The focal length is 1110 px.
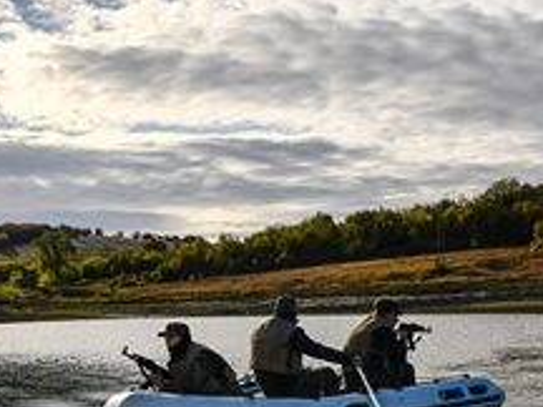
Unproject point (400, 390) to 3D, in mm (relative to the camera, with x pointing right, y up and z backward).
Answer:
(2163, -3140, -18339)

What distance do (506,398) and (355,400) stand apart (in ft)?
23.3

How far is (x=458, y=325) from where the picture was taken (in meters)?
54.8

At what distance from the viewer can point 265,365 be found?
1726cm

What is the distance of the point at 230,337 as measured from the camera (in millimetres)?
53559

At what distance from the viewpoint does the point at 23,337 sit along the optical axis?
5667 cm

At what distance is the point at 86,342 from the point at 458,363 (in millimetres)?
22974

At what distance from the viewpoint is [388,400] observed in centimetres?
1797

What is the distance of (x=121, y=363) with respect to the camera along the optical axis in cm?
3675

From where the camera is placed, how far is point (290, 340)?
56.1 feet

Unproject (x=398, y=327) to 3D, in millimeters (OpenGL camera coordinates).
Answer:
(2457, -2424, -21348)

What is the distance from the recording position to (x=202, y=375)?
16.6 meters

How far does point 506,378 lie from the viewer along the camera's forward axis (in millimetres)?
27570

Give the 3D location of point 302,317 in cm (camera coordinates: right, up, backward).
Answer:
(212, -780, -7465)
